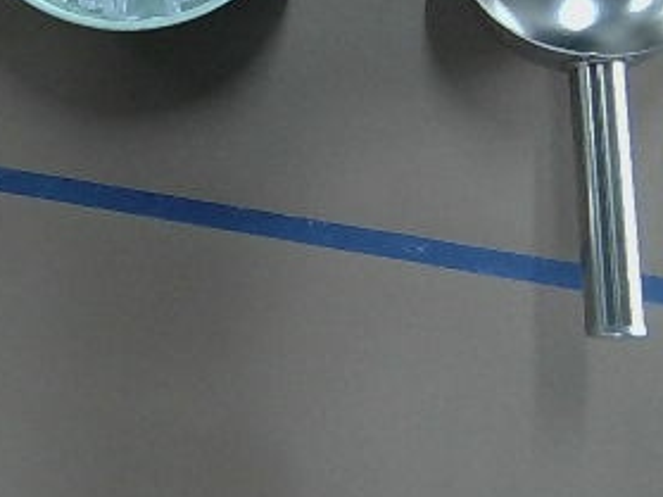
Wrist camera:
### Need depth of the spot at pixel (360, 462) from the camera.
43.6 cm.

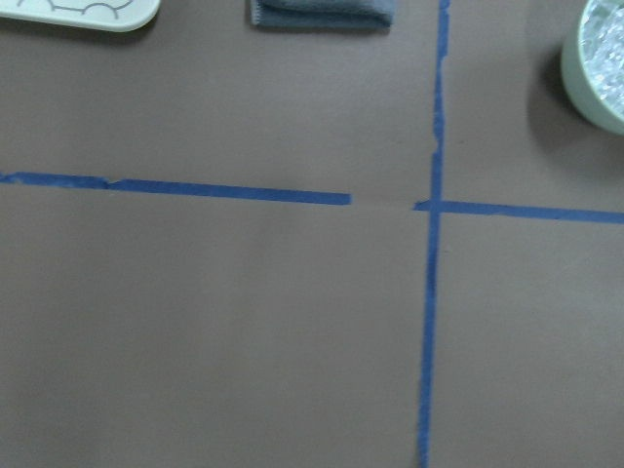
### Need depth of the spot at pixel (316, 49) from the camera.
38.3 cm.

